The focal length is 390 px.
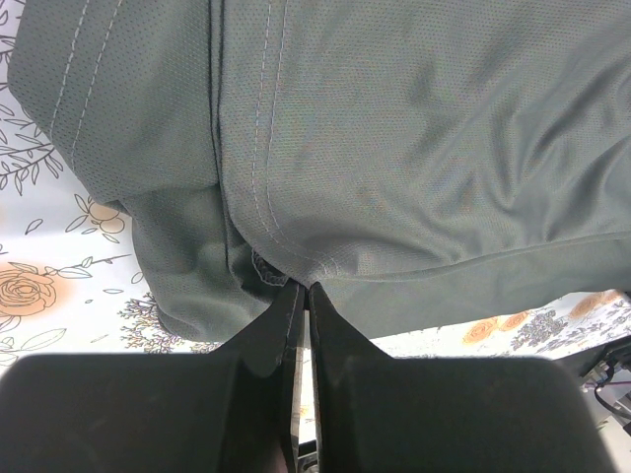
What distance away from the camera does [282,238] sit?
0.592 feet

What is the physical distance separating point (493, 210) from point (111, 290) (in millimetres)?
204

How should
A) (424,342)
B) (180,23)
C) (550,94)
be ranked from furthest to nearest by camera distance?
1. (424,342)
2. (550,94)
3. (180,23)

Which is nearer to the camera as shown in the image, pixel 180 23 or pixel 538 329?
pixel 180 23

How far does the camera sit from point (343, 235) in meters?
0.196

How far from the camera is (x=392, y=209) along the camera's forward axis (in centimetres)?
19.6

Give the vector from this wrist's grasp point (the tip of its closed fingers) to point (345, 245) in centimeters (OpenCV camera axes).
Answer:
(2.1, -1.5, 4.9)

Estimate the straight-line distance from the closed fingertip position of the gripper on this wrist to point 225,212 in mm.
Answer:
48

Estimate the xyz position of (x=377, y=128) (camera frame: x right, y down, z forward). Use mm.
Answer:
(30, -48, 165)

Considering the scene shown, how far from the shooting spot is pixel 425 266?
9.26 inches

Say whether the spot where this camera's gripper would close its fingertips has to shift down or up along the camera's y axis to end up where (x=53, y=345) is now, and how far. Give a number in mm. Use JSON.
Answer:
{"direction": "down", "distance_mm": 31}

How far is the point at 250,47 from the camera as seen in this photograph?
5.02 inches

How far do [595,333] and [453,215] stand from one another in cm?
39.3

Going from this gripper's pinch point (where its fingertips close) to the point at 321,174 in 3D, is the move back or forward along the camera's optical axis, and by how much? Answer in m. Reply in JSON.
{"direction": "forward", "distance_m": 0.019}

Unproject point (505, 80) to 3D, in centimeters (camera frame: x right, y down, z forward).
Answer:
(8.7, -7.1, 16.9)

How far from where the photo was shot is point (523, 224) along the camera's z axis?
23.9 cm

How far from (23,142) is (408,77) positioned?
0.140 m

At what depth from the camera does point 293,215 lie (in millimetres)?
176

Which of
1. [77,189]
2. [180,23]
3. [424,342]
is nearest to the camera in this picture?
[180,23]

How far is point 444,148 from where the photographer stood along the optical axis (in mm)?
184

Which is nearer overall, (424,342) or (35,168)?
(35,168)

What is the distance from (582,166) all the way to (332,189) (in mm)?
164

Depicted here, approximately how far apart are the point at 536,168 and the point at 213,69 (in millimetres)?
181

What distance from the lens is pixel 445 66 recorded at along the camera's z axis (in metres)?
0.156

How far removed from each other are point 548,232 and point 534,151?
0.072 metres

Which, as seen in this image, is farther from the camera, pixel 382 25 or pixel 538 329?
pixel 538 329

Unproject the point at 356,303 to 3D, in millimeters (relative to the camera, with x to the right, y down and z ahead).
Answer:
(30, 39, 241)
